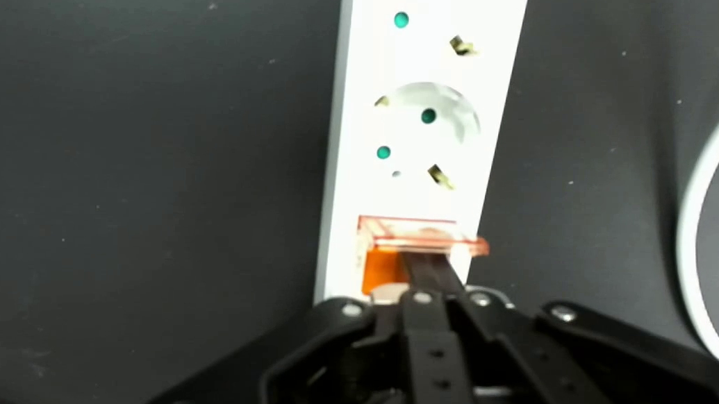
Q: Which one is closer to the lens, the surface at (x=628, y=178) or the switch at (x=383, y=269), in this image?
A: the switch at (x=383, y=269)
Q: The surface at (x=452, y=80) or the surface at (x=652, y=48), which one's closer?
A: the surface at (x=452, y=80)
Q: Estimate the camera's range to the surface at (x=340, y=1). Report lengths in centimeters.
A: about 17.6 cm
Q: Looking at this photo, what's the depth of the surface at (x=658, y=230) (centimeters)?
A: about 22.6 cm
Q: Looking at this photo, what's the depth of the surface at (x=98, y=375) (centimeters)?
A: about 21.4 cm
Q: What's the camera depth reading for the surface at (x=242, y=118) (centimeters)?
A: about 18.5 cm
